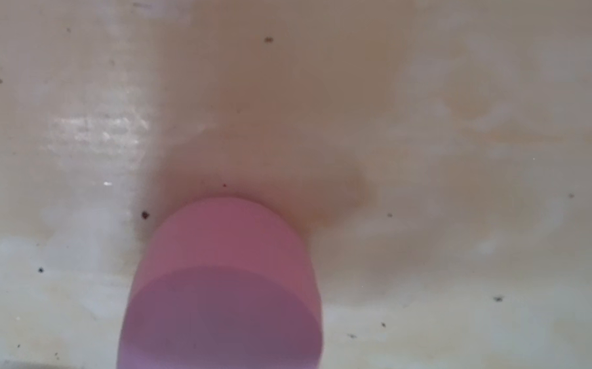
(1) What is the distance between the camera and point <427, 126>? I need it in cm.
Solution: about 9.3 centimeters
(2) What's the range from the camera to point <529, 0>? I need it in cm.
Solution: about 8.2 centimeters
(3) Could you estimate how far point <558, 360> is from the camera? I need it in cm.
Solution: about 13.1 centimeters
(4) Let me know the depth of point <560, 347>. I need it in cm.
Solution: about 12.9 centimeters
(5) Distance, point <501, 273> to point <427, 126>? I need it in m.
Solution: about 0.042 meters
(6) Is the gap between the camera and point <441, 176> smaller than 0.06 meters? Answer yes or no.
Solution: no
